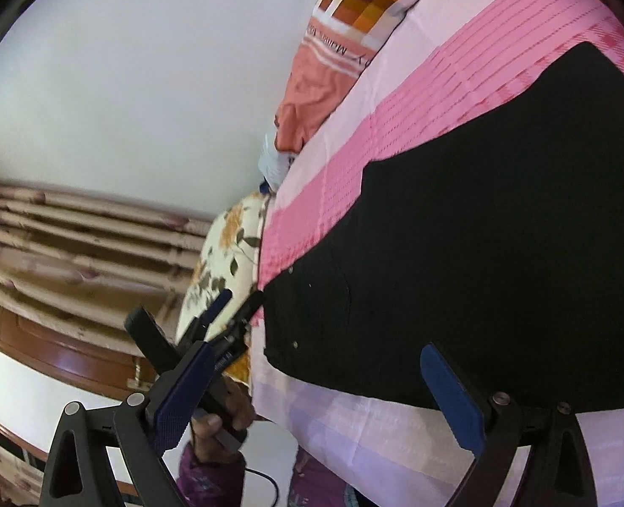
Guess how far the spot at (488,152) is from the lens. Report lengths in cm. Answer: Roughly 14.4 centimetres.
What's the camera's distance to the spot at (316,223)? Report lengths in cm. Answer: Roughly 45.1 centimetres from the viewpoint.
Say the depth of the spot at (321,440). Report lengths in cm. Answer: Estimated at 25.3 centimetres.
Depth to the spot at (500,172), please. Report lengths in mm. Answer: The spot at (500,172) sits about 134 millimetres away.
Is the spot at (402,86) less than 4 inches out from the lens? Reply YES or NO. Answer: NO
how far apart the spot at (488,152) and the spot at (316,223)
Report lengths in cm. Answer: Just about 32.9 centimetres.
